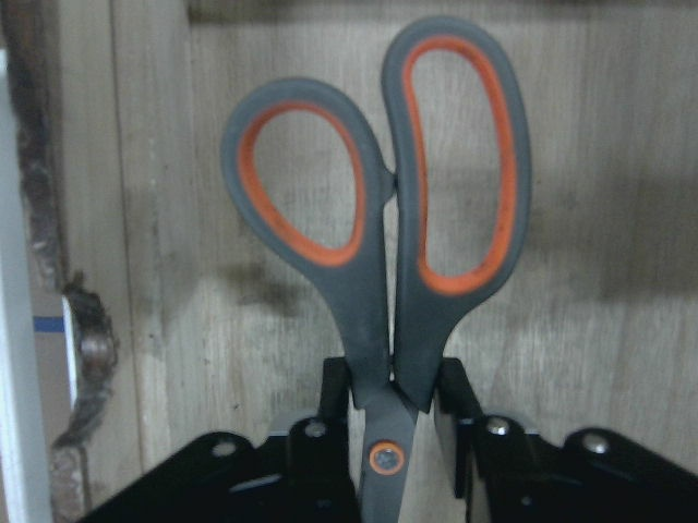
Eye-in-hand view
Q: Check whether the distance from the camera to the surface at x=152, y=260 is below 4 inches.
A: No.
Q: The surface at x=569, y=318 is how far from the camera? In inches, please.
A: I'd say 7.5 inches.
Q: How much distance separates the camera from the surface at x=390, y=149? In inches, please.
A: It's about 7.3 inches away.
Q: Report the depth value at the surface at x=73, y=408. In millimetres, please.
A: About 137 millimetres.
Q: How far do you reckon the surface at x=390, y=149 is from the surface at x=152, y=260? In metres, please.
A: Around 0.091 metres.
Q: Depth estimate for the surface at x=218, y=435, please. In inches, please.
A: Somewhere near 4.2 inches.
